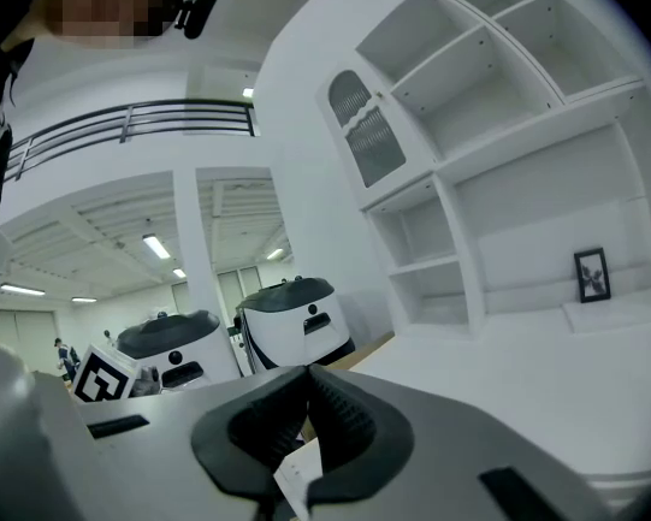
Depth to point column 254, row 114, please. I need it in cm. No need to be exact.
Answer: 218 cm.
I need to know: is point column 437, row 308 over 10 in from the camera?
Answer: Yes.
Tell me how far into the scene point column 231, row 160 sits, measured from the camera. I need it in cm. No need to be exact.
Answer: 163 cm.
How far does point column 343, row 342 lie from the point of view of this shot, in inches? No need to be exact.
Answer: 39 in.
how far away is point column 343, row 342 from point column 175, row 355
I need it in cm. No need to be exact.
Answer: 84 cm.
